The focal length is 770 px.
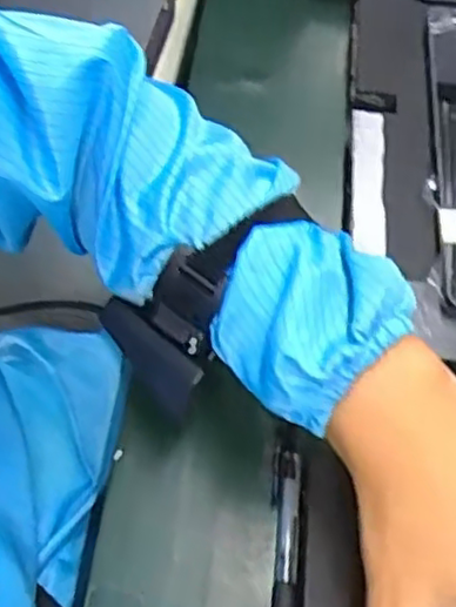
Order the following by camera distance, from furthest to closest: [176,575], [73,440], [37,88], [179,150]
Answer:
1. [73,440]
2. [176,575]
3. [179,150]
4. [37,88]

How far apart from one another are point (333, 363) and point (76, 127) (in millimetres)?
154

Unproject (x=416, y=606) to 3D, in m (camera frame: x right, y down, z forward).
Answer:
(0.081, 0.129, 0.338)

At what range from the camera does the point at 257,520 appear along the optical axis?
431 millimetres

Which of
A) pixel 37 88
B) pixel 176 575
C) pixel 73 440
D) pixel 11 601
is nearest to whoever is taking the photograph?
pixel 37 88

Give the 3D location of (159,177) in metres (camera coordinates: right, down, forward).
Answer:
(-0.033, -0.061, 0.367)

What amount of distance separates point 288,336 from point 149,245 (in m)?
0.084

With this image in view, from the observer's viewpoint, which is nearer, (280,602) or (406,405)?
(406,405)

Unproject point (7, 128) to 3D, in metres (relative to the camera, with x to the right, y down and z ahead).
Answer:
(-0.096, -0.076, 0.329)

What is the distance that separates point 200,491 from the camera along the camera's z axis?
434 millimetres

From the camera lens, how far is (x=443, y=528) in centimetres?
32.6

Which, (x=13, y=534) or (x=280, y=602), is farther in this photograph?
(x=13, y=534)

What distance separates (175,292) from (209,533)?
5.52 inches

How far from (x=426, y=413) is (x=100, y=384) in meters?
0.359

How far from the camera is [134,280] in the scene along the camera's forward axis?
379mm

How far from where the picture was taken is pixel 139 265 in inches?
14.69

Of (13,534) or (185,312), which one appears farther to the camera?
(13,534)

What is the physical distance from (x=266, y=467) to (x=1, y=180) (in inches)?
8.68

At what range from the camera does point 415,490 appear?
32.8 centimetres

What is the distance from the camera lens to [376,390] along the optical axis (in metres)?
0.338

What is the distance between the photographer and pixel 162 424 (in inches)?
17.52

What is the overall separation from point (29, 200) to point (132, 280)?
0.064 m

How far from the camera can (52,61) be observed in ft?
1.074
